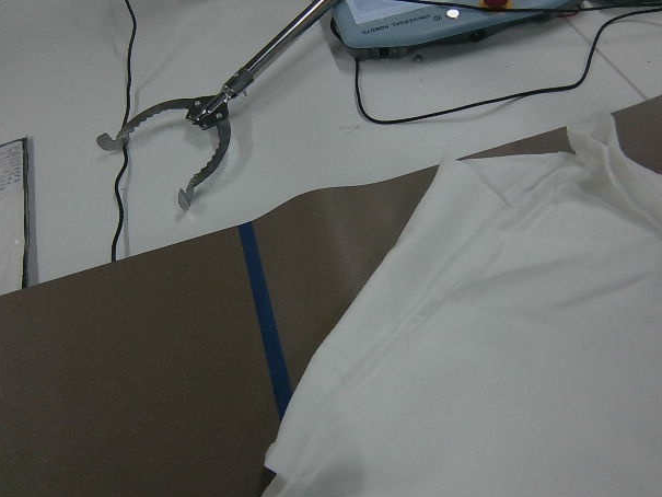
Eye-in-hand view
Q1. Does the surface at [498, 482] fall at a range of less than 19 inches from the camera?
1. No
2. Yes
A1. 2

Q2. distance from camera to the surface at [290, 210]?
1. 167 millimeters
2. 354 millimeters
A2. 2

